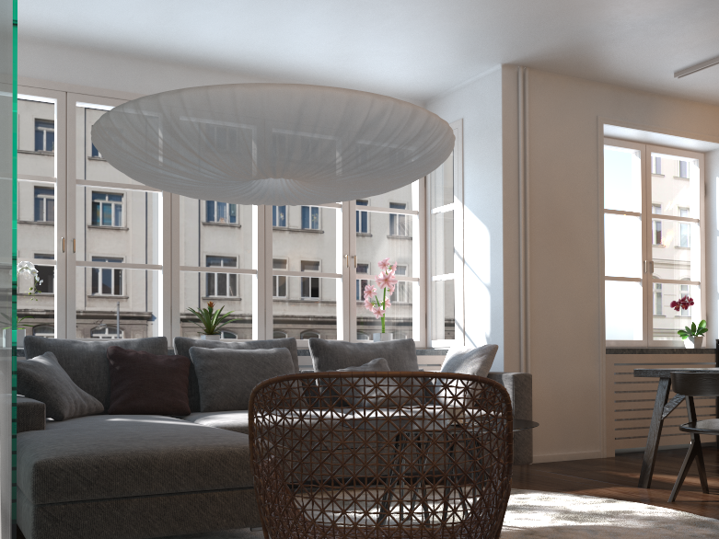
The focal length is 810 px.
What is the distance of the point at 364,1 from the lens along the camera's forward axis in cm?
482

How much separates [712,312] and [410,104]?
504cm

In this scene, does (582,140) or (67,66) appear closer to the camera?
(67,66)

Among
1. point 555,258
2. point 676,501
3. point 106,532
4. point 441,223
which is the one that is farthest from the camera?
point 441,223

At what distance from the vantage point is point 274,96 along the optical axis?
2.70 metres

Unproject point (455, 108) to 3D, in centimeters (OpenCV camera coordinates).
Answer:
(72, -121, 632)

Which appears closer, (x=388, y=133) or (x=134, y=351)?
(x=388, y=133)

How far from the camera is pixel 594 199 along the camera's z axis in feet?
20.3

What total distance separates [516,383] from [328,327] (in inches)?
1977

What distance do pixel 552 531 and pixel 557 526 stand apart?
108mm

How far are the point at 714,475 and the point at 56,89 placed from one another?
4.83m

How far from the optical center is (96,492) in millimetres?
2751

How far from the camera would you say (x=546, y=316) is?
19.2 ft

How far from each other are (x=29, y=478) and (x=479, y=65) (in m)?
4.31

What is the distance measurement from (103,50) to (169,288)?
1.62m

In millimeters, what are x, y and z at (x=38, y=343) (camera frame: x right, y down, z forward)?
(-1807, 414, 4496)

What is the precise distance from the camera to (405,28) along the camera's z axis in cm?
522

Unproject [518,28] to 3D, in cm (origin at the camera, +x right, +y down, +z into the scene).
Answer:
(98, -149, 524)

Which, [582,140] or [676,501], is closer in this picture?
[676,501]

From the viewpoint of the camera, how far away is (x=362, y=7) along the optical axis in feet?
16.1

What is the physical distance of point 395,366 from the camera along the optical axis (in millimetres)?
5494

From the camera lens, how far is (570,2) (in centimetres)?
489

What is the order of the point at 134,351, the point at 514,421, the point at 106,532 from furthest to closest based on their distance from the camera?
the point at 134,351 → the point at 514,421 → the point at 106,532
